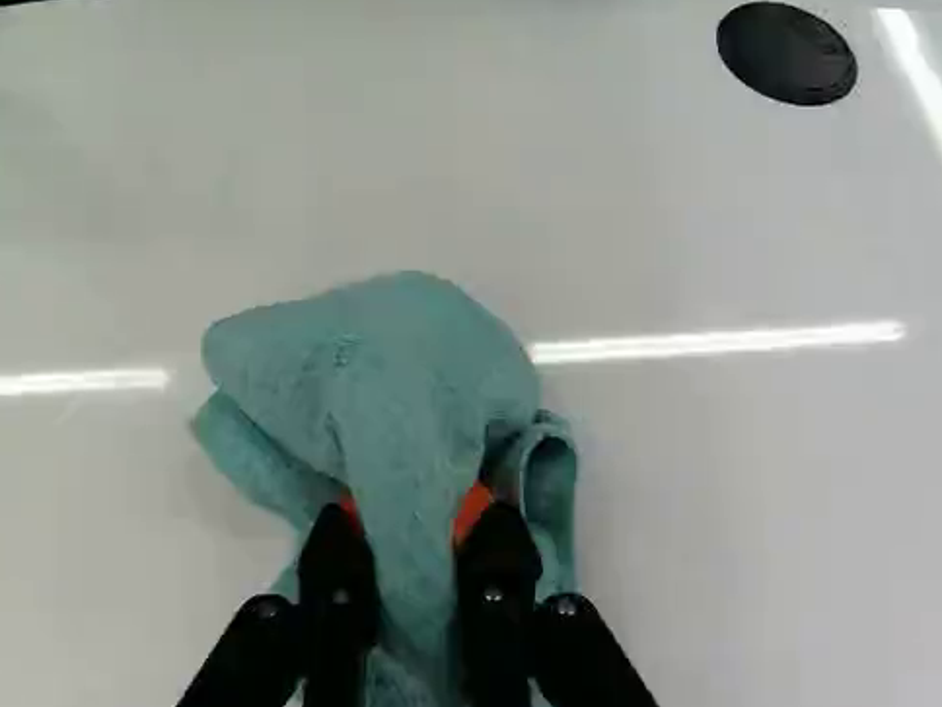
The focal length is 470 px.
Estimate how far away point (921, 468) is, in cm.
21.1
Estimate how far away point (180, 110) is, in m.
0.272
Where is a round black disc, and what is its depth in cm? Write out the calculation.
Pixel: (777, 47)
Edges: (718, 26), (856, 81)
Size in pixels = √((856 − 718)² + (81 − 26)²) = 149 px
Real size ≈ 9.1 cm
Depth = focal length × real size ÷ size in pixels = 470 × 9.1 ÷ 149 = 28.7 cm
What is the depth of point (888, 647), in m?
0.189
